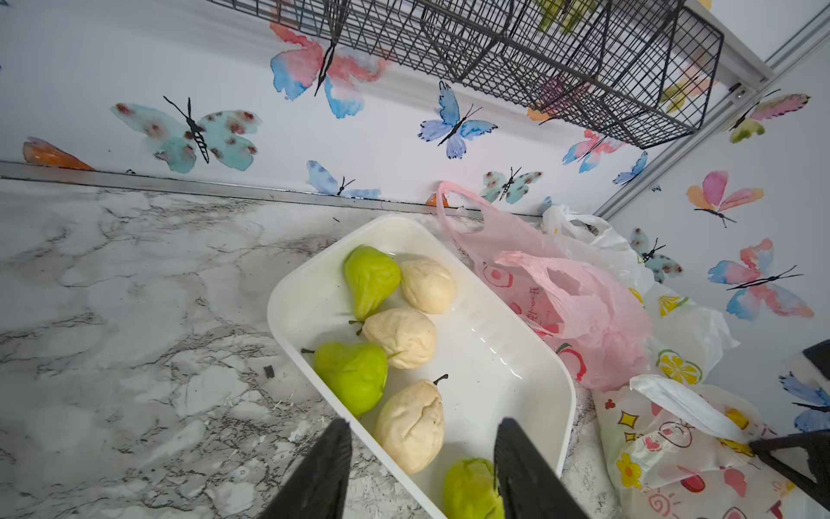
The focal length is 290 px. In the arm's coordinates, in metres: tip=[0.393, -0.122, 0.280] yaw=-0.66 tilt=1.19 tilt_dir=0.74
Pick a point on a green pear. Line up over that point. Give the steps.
Green pear: at (370, 269)
Spot straight below the gripper: (313, 489)
Offset right in the image ≈ 0.015 m
Offset up in the image ≈ 0.206 m
Image right, in the arm's axes = (cos(yaw), sin(yaw)) = (cos(-0.66), sin(-0.66)) = (0.790, -0.613)
Image up, in the arm's axes = (-sin(yaw), cos(yaw)) = (0.613, 0.790)
Move = offset right × image right + offset up × image up = 0.015 × (0.790, -0.613) + 0.206 × (0.613, 0.790) = (0.138, 0.154) m
New position = tip + move = (0.393, -0.122) + (0.138, 0.154) = (0.531, 0.032) m
Length of the move = √(0.138² + 0.154²) = 0.207 m
Lined up already (within 0.02 m)? 0.207 ≥ 0.02, so no
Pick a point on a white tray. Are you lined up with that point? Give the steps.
White tray: at (508, 375)
Spot straight below the gripper: (313, 489)
Offset right in the image ≈ 0.255 m
Offset up in the image ≈ 0.137 m
Image right, in the arm's axes = (cos(yaw), sin(yaw)) = (cos(-0.66), sin(-0.66)) = (0.790, -0.613)
Image up, in the arm's axes = (-sin(yaw), cos(yaw)) = (0.613, 0.790)
Move = offset right × image right + offset up × image up = 0.255 × (0.790, -0.613) + 0.137 × (0.613, 0.790) = (0.285, -0.048) m
New position = tip + move = (0.393, -0.122) + (0.285, -0.048) = (0.678, -0.170) m
Length of the move = √(0.285² + (-0.048)²) = 0.289 m
Lined up (within 0.02 m)? 0.289 ≥ 0.02, so no
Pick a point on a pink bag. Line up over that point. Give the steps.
Pink bag: at (583, 312)
Spot straight below the gripper: (313, 489)
Offset right in the image ≈ 0.292 m
Offset up in the image ≈ 0.178 m
Image right, in the arm's axes = (cos(yaw), sin(yaw)) = (cos(-0.66), sin(-0.66)) = (0.790, -0.613)
Image up, in the arm's axes = (-sin(yaw), cos(yaw)) = (0.613, 0.790)
Move = offset right × image right + offset up × image up = 0.292 × (0.790, -0.613) + 0.178 × (0.613, 0.790) = (0.340, -0.038) m
New position = tip + move = (0.393, -0.122) + (0.340, -0.038) = (0.733, -0.160) m
Length of the move = √(0.340² + (-0.038)²) = 0.342 m
Lined up already (within 0.02 m)? 0.342 ≥ 0.02, so no
